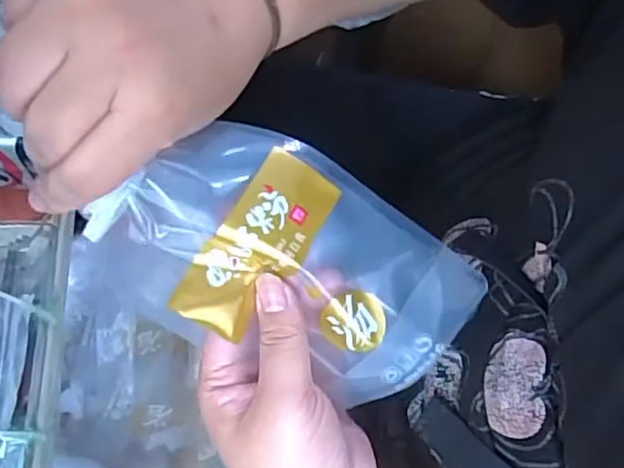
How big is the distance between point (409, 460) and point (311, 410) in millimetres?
137

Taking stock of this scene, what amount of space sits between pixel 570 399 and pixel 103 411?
49.4 cm

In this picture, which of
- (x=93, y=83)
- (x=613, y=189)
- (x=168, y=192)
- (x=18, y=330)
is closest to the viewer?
(x=93, y=83)

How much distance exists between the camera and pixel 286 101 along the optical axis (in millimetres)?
536

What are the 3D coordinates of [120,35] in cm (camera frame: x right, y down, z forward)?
(-7.2, -7.4, 23.0)

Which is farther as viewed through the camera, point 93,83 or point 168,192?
point 168,192

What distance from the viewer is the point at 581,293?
0.850ft

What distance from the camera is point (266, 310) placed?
29.0cm

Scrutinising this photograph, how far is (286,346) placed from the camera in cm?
28.5

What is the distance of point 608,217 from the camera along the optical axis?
254mm

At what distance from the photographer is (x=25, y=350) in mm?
397

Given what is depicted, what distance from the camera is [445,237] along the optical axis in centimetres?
38.3

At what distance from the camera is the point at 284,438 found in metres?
0.27

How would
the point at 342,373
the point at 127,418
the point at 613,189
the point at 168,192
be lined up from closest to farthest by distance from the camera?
1. the point at 613,189
2. the point at 168,192
3. the point at 342,373
4. the point at 127,418

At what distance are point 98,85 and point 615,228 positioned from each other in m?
0.21

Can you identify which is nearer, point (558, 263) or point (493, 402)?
point (558, 263)

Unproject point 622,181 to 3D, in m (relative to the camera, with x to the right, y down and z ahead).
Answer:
(0.127, -0.021, 0.252)

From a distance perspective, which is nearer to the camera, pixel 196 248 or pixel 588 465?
pixel 588 465

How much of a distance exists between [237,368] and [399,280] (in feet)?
0.30

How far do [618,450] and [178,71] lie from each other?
0.22 m

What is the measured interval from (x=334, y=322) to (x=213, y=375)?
0.07 m

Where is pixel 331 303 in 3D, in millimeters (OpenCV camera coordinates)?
(9, 33, 295)

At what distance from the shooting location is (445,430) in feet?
1.12
